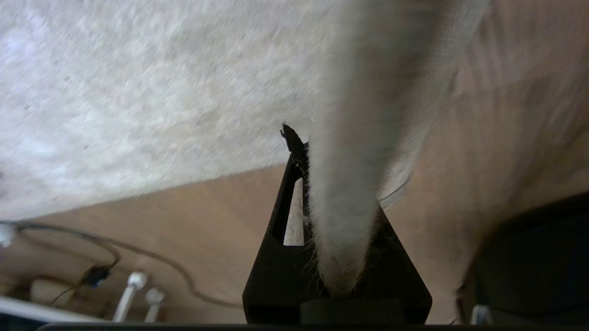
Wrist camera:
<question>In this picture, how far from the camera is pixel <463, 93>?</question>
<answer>34.3cm.</answer>
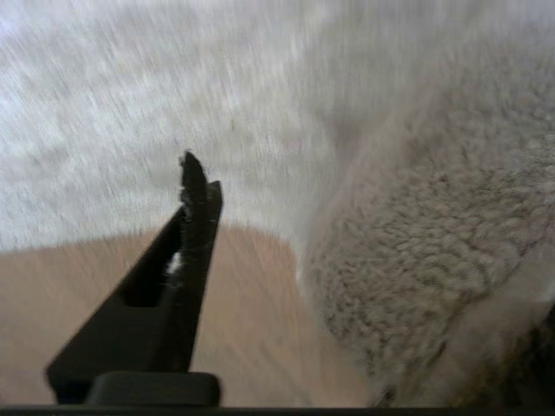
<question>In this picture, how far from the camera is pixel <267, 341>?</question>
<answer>60.0cm.</answer>
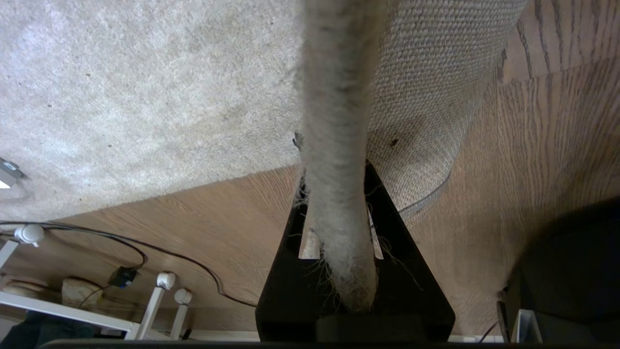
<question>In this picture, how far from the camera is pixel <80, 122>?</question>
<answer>43.4cm.</answer>
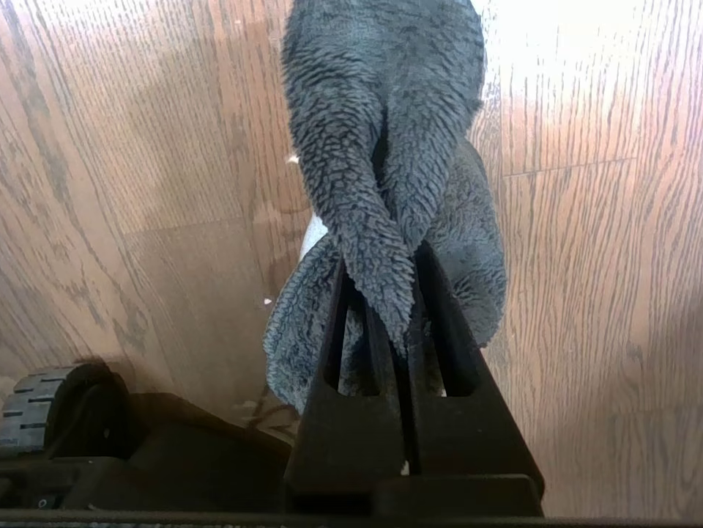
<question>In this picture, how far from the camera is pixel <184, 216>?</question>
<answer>47.6cm.</answer>
